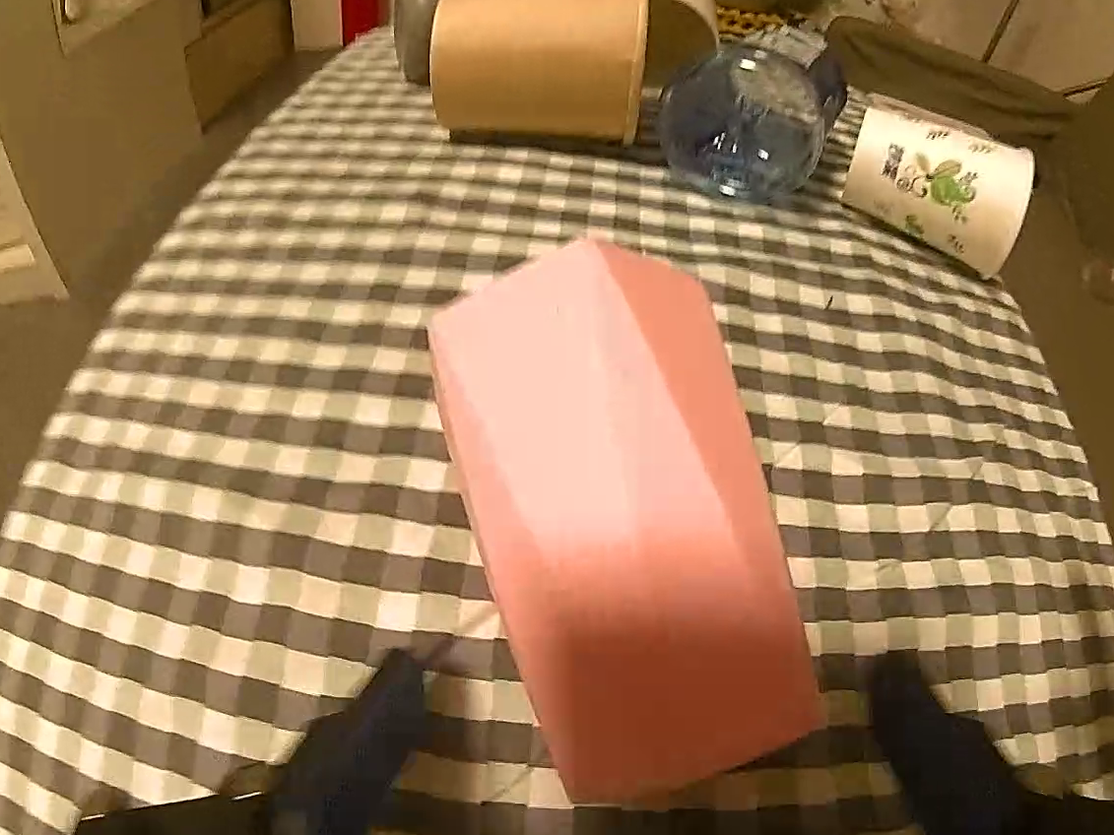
- After turning the printed photo 180 degrees, which side of the white printed cup at (941, 183) is the faceted pink cup at (616, 508) on, right or left? Answer in JSON.
- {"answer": "right"}
- Going sideways from the left border of the picture to the brown paper cup at (537, 60), would the path cross the white printed cup at (941, 183)'s horizontal position? Answer in JSON.
- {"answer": "no"}
- A gripper starting at the camera moves straight at a fixed speed. Which of the faceted pink cup at (616, 508) or the brown paper cup at (537, 60) takes less time to reach? Answer in JSON.
- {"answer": "the faceted pink cup"}
- Pushing a blind up over this picture from the bottom, which disappears first: the faceted pink cup at (616, 508) or the white printed cup at (941, 183)? Answer in JSON.
- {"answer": "the faceted pink cup"}
- Adding atmospheric haze in post, where far objects fade toward gray, which of the grey cup at (414, 26) or the faceted pink cup at (616, 508) would fade more toward gray? Answer in JSON.
- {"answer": "the grey cup"}
- If the image is read out row by row starting from the top, is the faceted pink cup at (616, 508) reached before the grey cup at (414, 26)? Answer in JSON.
- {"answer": "no"}
